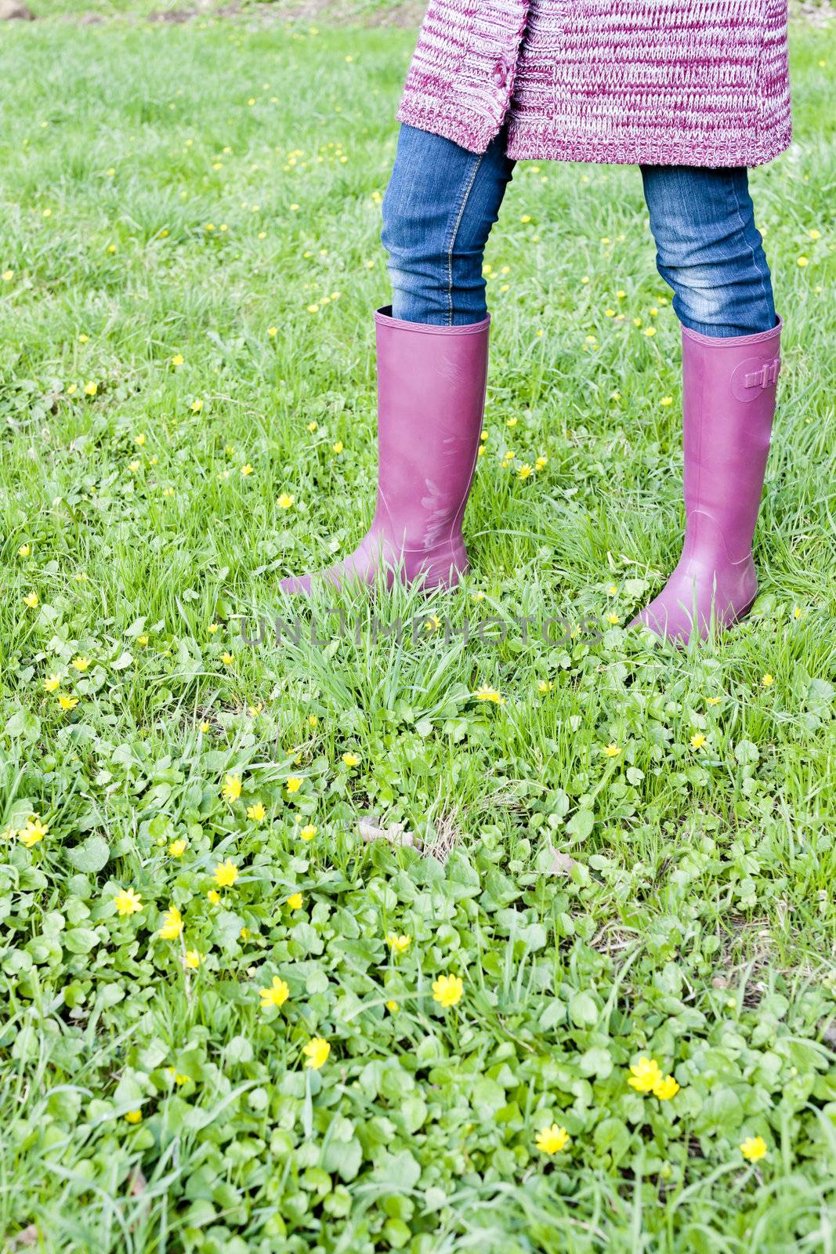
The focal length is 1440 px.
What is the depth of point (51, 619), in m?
1.888
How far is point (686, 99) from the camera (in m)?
1.582
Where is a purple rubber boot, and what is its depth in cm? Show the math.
Location: (718, 480)
Opposite edges: (683, 643), (743, 335)
Apparent span = √((743 − 683)² + (643 − 335)²) = 314 px
Physical span ≈ 39.2 cm
Distance from the camera = focal length × physical span / apparent span = 1440 × 39.2 / 314 = 179.8 cm
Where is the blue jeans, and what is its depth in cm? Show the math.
Location: (472, 200)
Opposite edges: (385, 219), (765, 256)
Apparent span = √((765 − 385)² + (256 − 219)²) = 382 px
Physical span ≈ 44.6 cm
Distance from the camera = focal length × physical span / apparent span = 1440 × 44.6 / 382 = 168.1 cm
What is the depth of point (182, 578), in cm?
196.1
